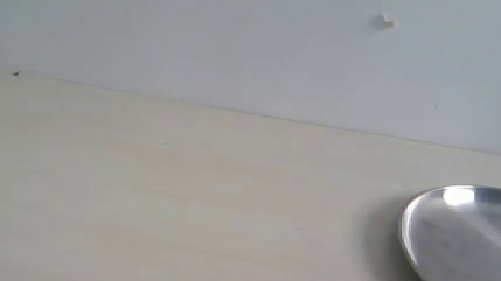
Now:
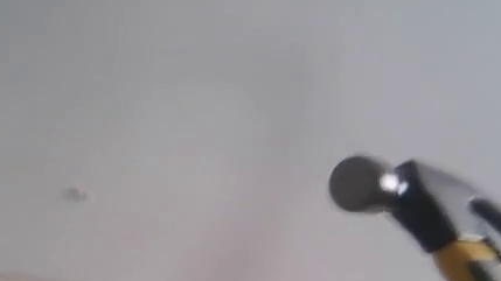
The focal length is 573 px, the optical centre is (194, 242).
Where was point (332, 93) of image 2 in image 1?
out of view
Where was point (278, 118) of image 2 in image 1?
out of view
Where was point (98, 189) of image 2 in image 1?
[409, 13]
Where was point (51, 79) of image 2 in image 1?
out of view
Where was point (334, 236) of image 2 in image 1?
out of view
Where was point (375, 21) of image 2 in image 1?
out of view
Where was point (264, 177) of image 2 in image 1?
out of view
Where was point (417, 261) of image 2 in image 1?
out of view
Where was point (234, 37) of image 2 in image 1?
out of view
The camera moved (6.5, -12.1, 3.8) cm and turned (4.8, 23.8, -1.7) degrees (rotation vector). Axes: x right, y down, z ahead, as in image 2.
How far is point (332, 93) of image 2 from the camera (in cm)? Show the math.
Same point in image 1: out of view, so can't triangulate
Estimated depth ≈ 60.8 cm
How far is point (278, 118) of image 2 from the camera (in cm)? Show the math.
Same point in image 1: out of view, so can't triangulate
Estimated depth ≈ 61.0 cm
